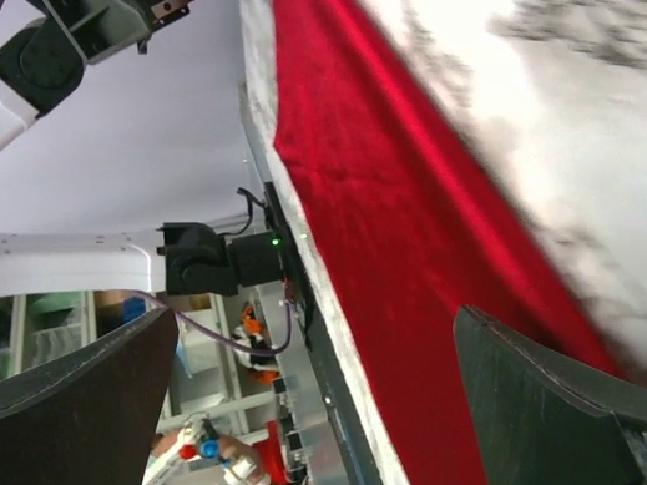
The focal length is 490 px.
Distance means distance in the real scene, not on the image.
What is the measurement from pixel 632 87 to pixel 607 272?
4.4cm

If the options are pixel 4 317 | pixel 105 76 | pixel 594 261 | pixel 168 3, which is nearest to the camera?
pixel 594 261

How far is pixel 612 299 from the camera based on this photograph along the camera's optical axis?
0.120m

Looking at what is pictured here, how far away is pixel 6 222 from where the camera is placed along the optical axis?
811mm

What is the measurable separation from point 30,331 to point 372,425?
260.0 cm

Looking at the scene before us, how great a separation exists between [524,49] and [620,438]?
0.353ft

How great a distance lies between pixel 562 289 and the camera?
0.137 m

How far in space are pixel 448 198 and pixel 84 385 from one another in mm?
139

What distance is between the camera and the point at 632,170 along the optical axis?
10.7 centimetres

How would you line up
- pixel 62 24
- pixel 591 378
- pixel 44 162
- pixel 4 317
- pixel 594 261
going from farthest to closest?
pixel 4 317, pixel 44 162, pixel 62 24, pixel 594 261, pixel 591 378

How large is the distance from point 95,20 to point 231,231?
61.8cm

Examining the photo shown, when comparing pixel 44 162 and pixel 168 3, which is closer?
pixel 168 3

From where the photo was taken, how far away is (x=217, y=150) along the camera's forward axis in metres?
0.829

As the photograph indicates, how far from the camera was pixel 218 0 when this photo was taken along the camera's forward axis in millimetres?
628

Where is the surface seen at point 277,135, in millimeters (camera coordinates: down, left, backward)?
(-107, 46, -492)

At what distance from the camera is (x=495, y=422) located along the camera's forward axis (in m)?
0.112

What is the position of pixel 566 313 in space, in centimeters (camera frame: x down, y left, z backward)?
(2.0, -6.9, -13.6)

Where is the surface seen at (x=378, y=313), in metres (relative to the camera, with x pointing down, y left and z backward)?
(0.045, -0.035, -0.306)

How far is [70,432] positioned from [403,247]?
0.181 meters

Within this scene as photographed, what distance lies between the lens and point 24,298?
2498 millimetres

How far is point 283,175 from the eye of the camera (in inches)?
21.83

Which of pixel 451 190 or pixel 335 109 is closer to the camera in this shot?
pixel 451 190

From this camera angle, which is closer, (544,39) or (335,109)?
(544,39)
